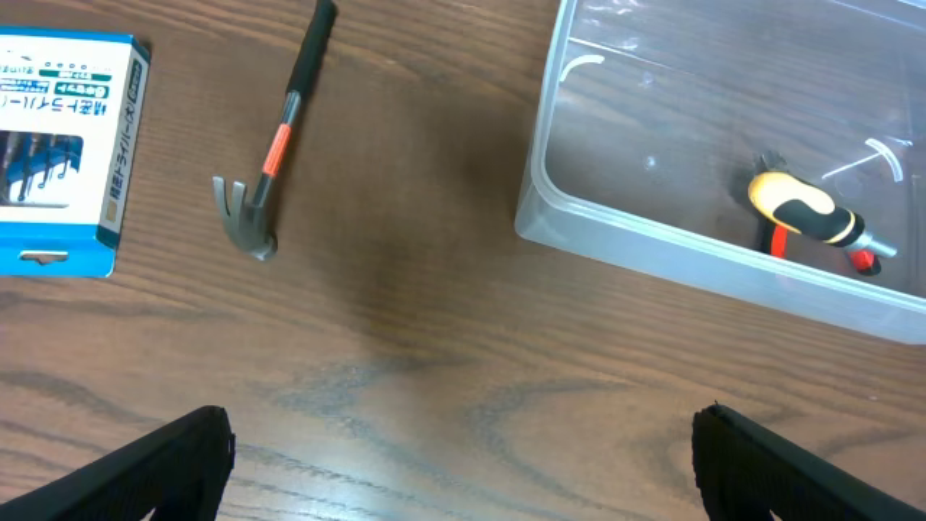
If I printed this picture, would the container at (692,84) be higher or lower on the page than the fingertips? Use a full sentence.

In the picture, the container at (692,84) appears higher than the fingertips.

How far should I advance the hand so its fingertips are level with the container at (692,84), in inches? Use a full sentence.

The forward offset of the container at (692,84) from the gripper's fingertips along the approach axis is 12.0in.

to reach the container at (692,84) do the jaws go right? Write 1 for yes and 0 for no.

1

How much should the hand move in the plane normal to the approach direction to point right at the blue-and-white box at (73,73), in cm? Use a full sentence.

The in-plane displacement from the gripper axis to the blue-and-white box at (73,73) amounts to 23.4cm to the left and 5.1cm up.

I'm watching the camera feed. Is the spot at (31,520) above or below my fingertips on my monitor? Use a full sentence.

In the image, the spot at (31,520) is below the fingertips.

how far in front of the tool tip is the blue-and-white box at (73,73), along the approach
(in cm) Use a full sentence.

Projected onto the approach axis, the distance from the fingertips to the blue-and-white box at (73,73) comes to 22.7cm.

